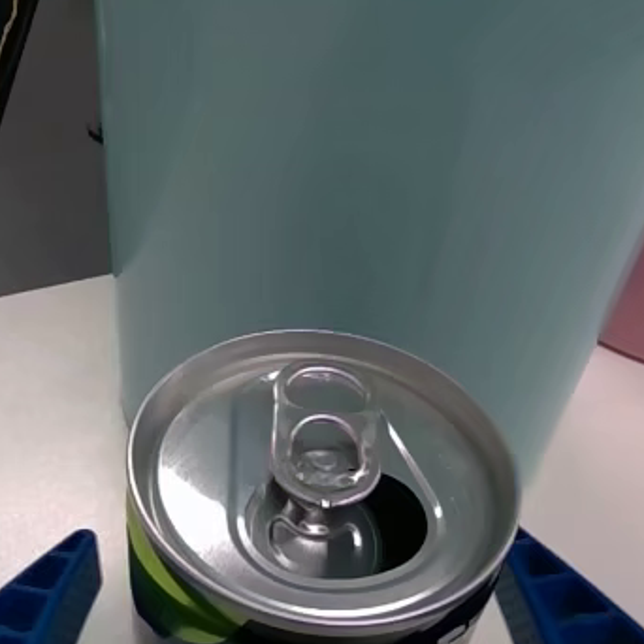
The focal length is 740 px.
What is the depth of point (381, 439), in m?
0.10
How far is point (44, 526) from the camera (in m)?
0.21
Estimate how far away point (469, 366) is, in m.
0.17
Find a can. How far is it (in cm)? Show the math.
Location: (304, 565)
Endpoints: (136, 622), (475, 622)
Apparent size = 475 - 136 = 339 px
True size ≈ 4.4 cm
Depth = focal length × true size / apparent size = 740 × 4.4 / 339 = 9.6 cm
